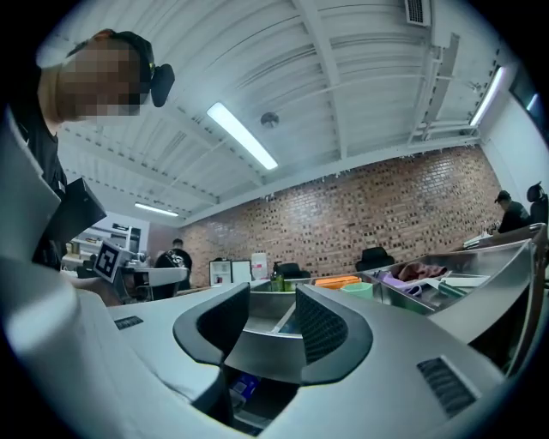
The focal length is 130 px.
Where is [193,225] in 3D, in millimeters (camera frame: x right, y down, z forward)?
(-3284, 278, 5136)

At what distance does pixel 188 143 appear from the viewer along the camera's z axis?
2233 millimetres

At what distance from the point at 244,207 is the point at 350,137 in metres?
3.299

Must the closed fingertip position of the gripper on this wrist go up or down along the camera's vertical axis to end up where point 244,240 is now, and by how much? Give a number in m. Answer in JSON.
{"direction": "down", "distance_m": 0.540}

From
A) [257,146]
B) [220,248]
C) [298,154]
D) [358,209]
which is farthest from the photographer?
[220,248]

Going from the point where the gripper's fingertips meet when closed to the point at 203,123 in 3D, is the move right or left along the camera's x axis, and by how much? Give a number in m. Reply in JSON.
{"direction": "left", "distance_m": 1.182}

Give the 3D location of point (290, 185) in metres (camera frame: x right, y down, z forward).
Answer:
(0.555, -0.878, 3.226)

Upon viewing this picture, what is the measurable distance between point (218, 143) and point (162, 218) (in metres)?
5.014

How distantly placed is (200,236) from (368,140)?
609.2 cm

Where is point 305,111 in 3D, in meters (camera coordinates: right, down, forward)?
(0.655, -1.912, 1.841)

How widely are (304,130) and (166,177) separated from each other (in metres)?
3.774

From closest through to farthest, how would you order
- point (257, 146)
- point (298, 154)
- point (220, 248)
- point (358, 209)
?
point (257, 146), point (358, 209), point (298, 154), point (220, 248)

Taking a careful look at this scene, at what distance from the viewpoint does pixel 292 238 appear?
288.4 centimetres

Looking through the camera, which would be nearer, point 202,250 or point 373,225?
point 373,225

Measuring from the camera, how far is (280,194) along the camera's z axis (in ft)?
10.869

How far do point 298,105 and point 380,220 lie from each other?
2.609 meters

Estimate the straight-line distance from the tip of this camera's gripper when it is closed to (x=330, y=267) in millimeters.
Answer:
2712

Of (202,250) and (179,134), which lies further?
(202,250)

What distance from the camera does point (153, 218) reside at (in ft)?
15.238

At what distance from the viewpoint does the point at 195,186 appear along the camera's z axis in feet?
12.413

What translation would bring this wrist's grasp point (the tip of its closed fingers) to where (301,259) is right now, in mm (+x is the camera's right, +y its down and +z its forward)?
(714, 811, 2560)

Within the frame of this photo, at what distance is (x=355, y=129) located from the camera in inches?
81.05

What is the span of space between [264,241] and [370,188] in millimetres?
2727

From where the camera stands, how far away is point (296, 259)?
2724mm

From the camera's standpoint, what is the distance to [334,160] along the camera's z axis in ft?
9.236

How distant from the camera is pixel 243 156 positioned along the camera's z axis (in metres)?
2.855
